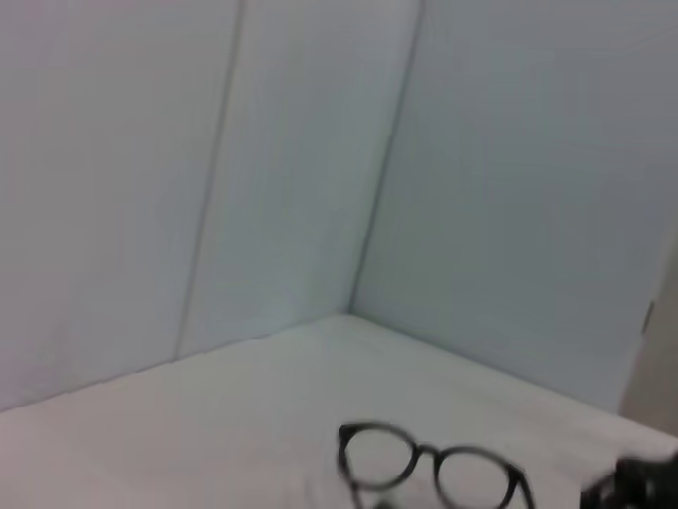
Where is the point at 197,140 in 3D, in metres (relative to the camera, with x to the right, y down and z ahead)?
(-0.118, -0.103, 0.570)

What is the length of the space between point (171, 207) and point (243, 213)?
0.363 feet

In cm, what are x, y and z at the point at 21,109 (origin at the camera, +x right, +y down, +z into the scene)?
(-19.8, -9.4, 41.5)

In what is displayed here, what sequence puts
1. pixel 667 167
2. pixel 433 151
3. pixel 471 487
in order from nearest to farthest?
1. pixel 471 487
2. pixel 667 167
3. pixel 433 151

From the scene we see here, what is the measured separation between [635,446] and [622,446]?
21 mm

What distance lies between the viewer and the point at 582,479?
24.17 inches

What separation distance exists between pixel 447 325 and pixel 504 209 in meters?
0.181

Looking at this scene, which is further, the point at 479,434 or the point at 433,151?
the point at 433,151

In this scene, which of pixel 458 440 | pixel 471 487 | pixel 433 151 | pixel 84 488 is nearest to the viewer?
pixel 84 488

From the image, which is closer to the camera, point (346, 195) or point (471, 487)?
point (471, 487)

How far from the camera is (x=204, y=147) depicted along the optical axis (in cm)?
58.2

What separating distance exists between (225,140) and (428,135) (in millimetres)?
389

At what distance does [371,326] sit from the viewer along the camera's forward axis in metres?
0.944

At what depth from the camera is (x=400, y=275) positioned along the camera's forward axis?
943 millimetres

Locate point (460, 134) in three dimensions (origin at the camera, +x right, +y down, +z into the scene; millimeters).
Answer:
(176, -169, 886)

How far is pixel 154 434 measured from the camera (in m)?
0.508

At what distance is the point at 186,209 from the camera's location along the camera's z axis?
58.6 cm

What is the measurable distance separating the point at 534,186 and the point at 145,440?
1.919 feet

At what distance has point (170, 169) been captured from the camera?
550 millimetres

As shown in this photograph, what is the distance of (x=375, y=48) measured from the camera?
822mm

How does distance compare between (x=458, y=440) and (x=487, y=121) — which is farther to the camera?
(x=487, y=121)

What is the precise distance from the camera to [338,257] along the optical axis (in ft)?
2.961

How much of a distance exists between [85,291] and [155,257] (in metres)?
0.074
